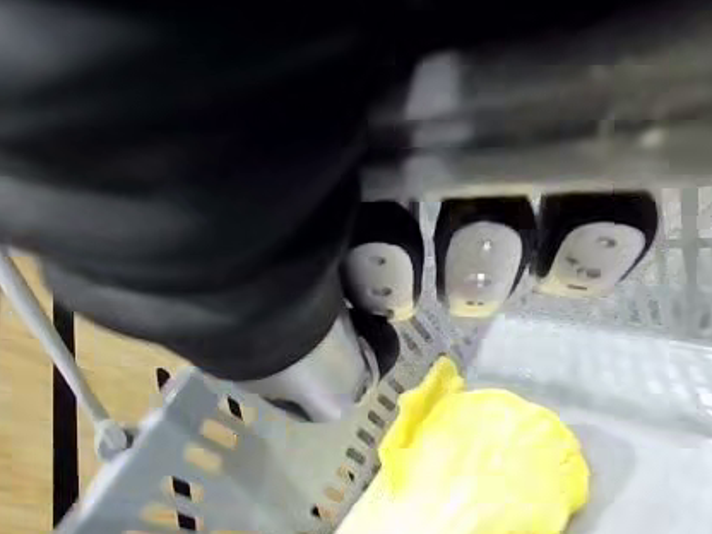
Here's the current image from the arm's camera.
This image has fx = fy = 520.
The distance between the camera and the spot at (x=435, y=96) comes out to 2.5 in.
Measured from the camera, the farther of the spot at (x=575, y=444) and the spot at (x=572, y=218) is the spot at (x=575, y=444).
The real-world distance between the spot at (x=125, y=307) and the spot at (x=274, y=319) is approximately 0.8 in.
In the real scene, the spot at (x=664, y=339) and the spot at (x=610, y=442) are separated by 2.8 in, point to point.
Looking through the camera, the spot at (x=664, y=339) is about 11.5 in away.
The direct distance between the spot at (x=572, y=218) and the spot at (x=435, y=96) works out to 1.6 in.
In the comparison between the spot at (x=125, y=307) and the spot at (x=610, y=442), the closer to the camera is the spot at (x=125, y=307).
